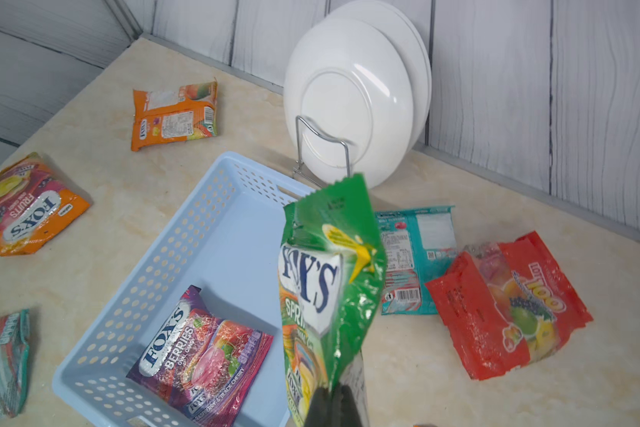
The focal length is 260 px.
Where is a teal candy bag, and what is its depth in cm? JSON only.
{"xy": [418, 236], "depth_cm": 39.4}
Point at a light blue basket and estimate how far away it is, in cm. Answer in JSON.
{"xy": [216, 247], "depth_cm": 41.3}
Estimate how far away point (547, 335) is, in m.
0.313
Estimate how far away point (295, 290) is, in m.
0.112
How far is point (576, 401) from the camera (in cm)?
33.7
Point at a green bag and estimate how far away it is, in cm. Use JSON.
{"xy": [331, 257], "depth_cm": 9.6}
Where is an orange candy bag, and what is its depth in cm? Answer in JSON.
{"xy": [174, 116], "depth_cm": 48.9}
